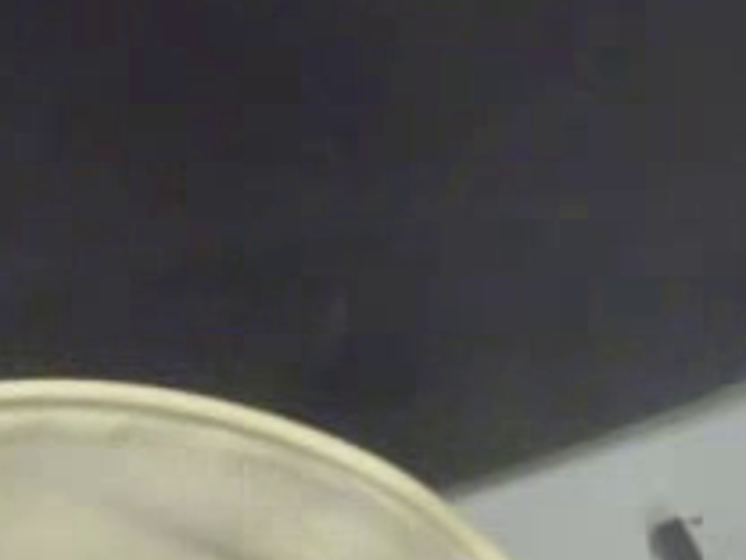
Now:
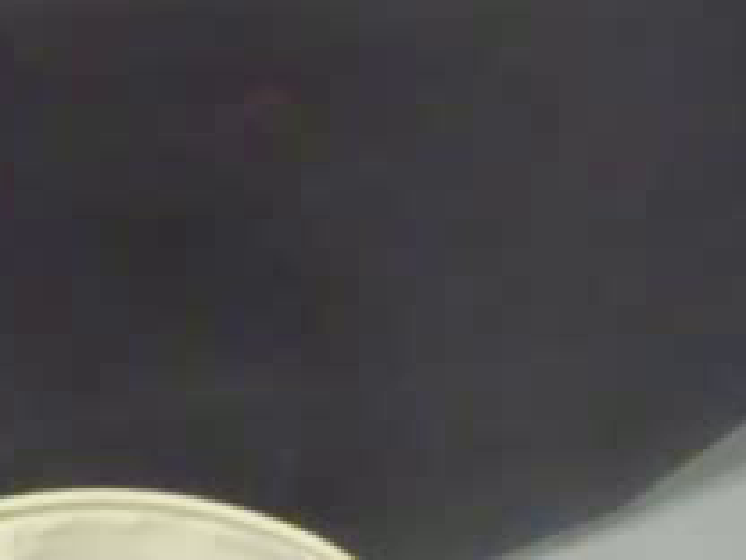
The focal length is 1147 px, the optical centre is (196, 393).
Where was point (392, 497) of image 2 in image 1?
[469, 356]
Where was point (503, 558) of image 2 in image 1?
[599, 439]
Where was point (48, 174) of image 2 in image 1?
out of view
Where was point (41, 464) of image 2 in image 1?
[4, 325]
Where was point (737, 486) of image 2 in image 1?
out of view
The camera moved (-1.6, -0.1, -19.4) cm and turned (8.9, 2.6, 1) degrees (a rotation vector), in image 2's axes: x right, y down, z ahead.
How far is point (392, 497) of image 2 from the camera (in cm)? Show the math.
In image 1: (469, 356)
Lens distortion: too large to triangulate
Depth by eye ~ 91.7 cm
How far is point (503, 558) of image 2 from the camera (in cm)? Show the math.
In image 1: (599, 439)
Lens distortion: too large to triangulate
Depth by eye ~ 110.5 cm
